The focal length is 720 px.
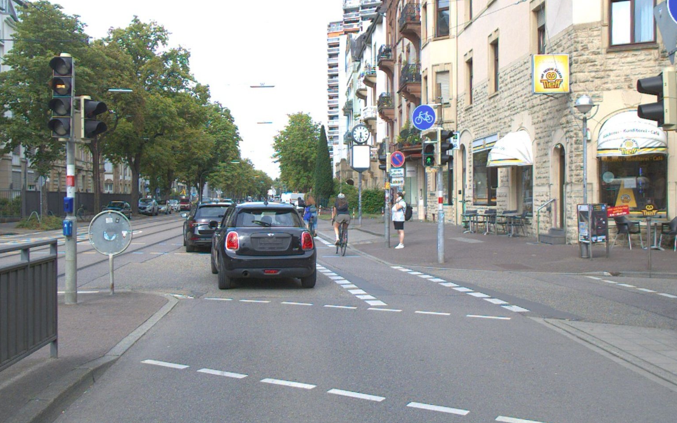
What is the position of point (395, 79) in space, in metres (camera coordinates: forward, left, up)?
(53.24, -4.22, 9.29)

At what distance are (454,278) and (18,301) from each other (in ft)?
32.0

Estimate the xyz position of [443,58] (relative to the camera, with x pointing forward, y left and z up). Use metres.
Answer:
(34.44, -5.02, 6.97)

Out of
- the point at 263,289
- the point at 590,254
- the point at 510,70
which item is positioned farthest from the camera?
the point at 510,70

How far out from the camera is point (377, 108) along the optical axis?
62113mm

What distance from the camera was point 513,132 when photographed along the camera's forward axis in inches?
965

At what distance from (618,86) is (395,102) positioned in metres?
34.3

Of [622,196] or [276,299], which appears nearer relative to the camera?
[276,299]

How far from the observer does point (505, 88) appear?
26656 millimetres

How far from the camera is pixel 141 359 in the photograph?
6879 mm

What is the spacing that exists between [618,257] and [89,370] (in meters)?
14.2

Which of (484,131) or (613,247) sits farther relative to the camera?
(484,131)

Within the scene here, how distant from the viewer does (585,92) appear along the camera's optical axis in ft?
66.2

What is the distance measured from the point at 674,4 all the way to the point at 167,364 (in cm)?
619

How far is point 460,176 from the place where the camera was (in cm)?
3400

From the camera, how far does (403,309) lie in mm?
10064

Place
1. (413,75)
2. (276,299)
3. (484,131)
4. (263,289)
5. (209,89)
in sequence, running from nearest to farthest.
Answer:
1. (276,299)
2. (263,289)
3. (484,131)
4. (413,75)
5. (209,89)

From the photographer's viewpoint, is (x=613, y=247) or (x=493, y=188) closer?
(x=613, y=247)

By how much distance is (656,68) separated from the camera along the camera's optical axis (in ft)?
64.1

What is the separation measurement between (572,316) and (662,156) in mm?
11633

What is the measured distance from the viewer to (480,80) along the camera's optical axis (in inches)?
1183

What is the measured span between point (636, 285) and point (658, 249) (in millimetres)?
6692

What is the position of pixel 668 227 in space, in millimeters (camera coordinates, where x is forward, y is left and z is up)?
(19324, -8700, -415)
